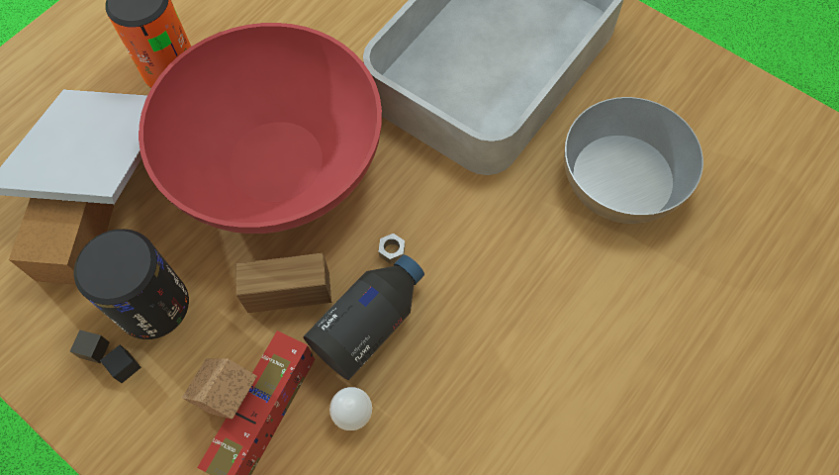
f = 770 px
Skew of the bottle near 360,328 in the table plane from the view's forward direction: 43 degrees
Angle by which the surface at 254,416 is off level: 0 degrees
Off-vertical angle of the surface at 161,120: 24 degrees
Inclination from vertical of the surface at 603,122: 22 degrees
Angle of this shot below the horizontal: 65 degrees
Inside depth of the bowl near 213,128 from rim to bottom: 85 millimeters
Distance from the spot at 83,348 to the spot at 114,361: 35 millimeters
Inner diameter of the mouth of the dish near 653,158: 139 millimeters
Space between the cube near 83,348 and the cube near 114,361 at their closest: 10 millimeters
